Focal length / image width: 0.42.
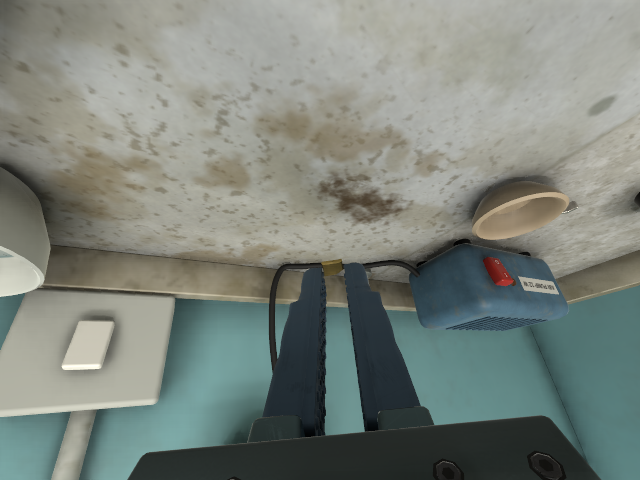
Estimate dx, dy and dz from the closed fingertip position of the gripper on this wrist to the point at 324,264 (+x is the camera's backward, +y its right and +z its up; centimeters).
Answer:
(0.7, -0.6, 0.9)

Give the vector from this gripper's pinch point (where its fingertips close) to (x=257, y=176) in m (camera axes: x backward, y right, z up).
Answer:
(-0.011, -0.048, 0.063)

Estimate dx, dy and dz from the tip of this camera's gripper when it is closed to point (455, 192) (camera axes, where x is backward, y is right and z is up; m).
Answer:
(-0.042, 0.092, 0.058)

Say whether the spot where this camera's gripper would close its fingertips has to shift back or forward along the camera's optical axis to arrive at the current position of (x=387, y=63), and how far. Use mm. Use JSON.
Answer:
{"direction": "back", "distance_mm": 45}

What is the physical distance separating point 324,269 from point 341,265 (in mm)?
10

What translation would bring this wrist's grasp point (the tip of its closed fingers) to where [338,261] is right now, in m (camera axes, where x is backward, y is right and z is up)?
(0.008, 0.002, 0.011)

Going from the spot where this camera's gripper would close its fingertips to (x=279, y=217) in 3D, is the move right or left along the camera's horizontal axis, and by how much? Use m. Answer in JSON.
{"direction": "left", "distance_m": 0.040}

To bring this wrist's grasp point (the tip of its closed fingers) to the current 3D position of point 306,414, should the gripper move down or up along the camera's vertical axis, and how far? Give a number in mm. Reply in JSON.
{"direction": "down", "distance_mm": 22}

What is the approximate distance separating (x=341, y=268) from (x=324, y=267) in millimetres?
10

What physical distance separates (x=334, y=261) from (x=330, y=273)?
0.01 meters

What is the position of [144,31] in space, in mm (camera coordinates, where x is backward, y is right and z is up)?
(-105, -65, 78)

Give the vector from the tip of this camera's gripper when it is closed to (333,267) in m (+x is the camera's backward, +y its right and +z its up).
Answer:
(0.004, -0.001, 0.007)

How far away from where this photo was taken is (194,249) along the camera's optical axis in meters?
0.25

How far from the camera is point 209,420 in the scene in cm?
25.4

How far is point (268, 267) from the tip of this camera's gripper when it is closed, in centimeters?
15.0

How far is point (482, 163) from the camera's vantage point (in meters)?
0.18

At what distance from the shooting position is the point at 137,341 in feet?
0.73

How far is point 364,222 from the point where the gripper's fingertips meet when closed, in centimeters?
8.4

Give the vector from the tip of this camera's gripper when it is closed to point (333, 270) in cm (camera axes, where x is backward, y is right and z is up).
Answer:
(0.2, -0.1, 0.5)

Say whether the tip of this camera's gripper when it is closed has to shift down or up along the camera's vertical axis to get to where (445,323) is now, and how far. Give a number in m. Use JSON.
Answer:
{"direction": "down", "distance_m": 0.058}
